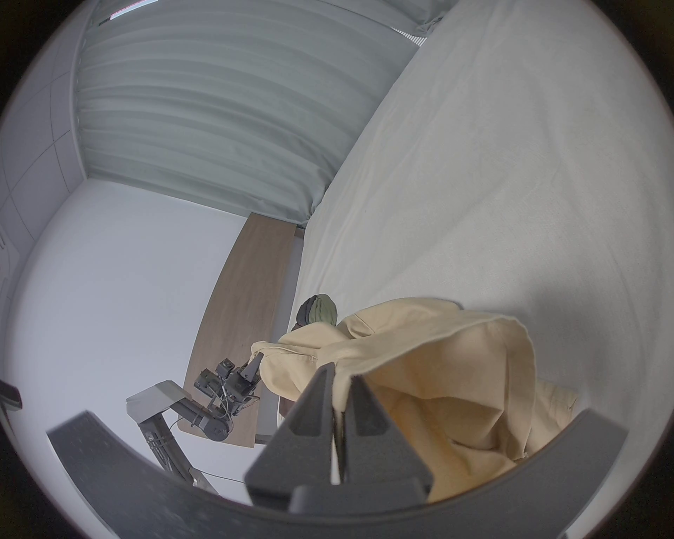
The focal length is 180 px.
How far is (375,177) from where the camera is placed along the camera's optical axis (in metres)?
0.510

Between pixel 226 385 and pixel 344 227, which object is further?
pixel 344 227

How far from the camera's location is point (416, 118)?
1.218 feet

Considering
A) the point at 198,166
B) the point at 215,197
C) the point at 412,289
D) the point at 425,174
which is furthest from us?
the point at 215,197

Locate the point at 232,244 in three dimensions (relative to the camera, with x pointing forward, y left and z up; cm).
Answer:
(123.0, 76.8, 19.1)

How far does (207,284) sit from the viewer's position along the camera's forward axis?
1005 mm

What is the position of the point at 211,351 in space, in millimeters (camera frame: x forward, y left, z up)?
(782, 648, -420)

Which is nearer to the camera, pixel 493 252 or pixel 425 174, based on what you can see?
pixel 493 252

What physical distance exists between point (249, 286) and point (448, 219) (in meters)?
1.088

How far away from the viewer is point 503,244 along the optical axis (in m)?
0.150

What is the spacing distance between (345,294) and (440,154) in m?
0.382

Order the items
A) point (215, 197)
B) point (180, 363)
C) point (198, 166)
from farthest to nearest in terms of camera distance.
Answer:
1. point (215, 197)
2. point (198, 166)
3. point (180, 363)

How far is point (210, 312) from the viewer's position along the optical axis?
0.883 metres

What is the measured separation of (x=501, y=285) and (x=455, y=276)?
61 millimetres

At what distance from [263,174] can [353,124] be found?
677 millimetres

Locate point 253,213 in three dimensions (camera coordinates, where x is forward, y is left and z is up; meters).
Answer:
(1.348, 0.663, 0.453)

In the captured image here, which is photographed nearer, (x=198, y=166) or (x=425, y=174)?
(x=425, y=174)

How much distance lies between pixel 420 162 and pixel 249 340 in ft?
3.427

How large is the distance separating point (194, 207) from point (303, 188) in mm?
940

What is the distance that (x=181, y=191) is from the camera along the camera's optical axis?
109.9 cm

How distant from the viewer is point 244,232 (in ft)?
4.039

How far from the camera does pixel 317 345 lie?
28.2cm

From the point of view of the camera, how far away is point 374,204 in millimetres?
466
